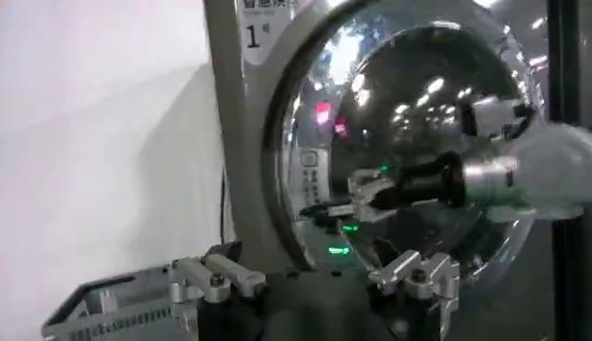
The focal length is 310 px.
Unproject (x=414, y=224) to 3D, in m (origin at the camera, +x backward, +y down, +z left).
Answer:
(-0.514, 0.085, -0.199)

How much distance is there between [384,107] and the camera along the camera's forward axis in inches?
19.59

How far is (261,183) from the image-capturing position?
0.49m

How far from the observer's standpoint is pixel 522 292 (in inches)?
21.60

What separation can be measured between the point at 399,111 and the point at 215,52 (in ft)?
1.01

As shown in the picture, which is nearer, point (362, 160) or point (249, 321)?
point (249, 321)

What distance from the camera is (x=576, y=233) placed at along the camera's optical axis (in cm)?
55.6

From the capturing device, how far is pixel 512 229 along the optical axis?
1.602ft

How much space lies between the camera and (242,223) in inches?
19.84

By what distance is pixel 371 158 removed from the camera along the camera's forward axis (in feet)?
1.61

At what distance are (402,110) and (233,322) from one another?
0.45 meters

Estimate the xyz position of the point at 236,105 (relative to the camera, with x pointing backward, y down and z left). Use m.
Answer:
(-0.475, -0.108, 0.094)

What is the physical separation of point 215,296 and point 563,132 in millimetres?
393

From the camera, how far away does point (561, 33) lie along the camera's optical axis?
0.60 m

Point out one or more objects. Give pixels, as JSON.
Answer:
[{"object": "door", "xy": [416, 102]}]

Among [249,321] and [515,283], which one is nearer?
[249,321]

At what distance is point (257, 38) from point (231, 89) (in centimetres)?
8.5
